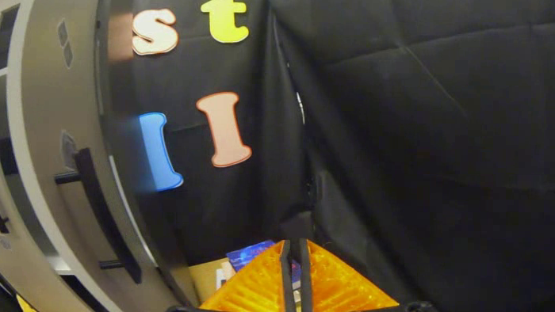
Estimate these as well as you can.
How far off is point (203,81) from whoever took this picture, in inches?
~35.3 in
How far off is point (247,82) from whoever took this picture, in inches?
~39.2 in
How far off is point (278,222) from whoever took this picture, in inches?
~43.4 in
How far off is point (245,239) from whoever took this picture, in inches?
~41.6 in
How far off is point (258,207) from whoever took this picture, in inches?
~42.7 in
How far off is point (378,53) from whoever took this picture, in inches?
~23.6 in
